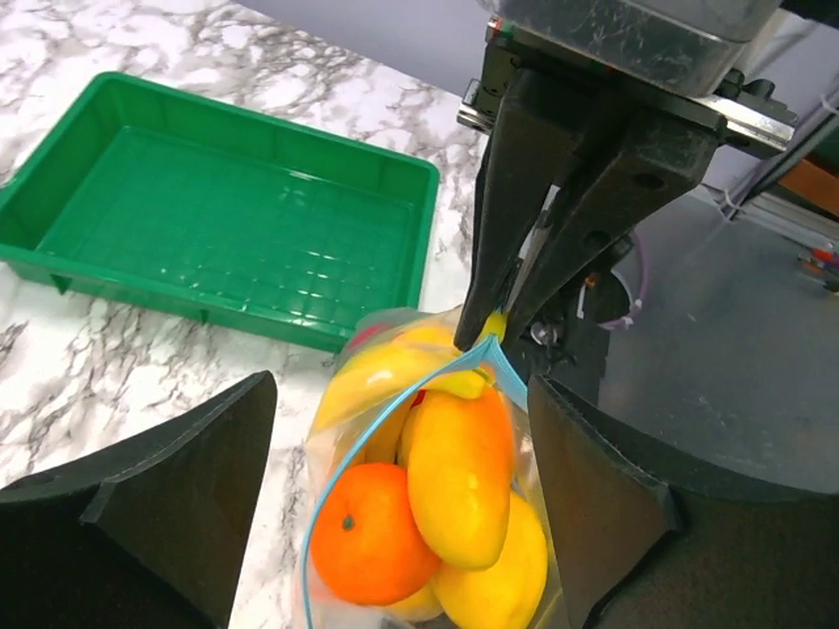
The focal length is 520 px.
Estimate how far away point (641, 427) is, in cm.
54.3
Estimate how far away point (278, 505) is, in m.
0.421
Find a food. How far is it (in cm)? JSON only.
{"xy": [371, 556], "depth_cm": 25.6}
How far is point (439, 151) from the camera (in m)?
0.689
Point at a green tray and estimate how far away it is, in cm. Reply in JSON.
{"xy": [164, 199], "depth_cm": 54.0}
